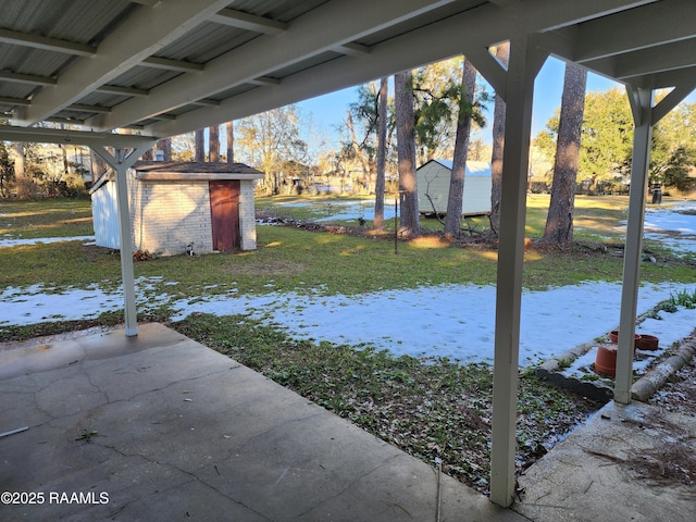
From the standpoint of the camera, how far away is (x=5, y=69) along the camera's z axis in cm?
320

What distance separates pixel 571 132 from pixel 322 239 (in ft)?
25.6

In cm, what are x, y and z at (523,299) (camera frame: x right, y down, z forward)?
(286, 63, 695)

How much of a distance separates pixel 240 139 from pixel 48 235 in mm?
18804

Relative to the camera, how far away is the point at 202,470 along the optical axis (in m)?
2.59

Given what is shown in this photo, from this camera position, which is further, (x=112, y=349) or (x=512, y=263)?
(x=112, y=349)

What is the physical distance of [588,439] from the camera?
2.95m

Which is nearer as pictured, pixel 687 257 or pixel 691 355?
pixel 691 355

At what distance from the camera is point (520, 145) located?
78.4 inches

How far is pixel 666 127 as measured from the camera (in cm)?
2514

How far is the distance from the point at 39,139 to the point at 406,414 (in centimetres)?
447

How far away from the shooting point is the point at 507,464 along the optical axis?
2.26m

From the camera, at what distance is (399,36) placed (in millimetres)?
2322

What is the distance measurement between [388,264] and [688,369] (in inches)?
250

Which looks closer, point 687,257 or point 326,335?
point 326,335

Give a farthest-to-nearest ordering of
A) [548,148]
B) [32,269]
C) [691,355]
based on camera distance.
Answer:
[548,148]
[32,269]
[691,355]

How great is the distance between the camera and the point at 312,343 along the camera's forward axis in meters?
5.06

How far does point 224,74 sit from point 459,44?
5.11 ft

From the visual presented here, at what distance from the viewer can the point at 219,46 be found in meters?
2.69

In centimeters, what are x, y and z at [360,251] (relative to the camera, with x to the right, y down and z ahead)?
(35, -26, 1182)

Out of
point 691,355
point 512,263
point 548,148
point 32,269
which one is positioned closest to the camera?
point 512,263

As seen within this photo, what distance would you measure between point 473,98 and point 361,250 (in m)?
6.14

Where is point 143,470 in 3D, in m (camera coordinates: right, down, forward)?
(-1.25, 1.27, 2.59)
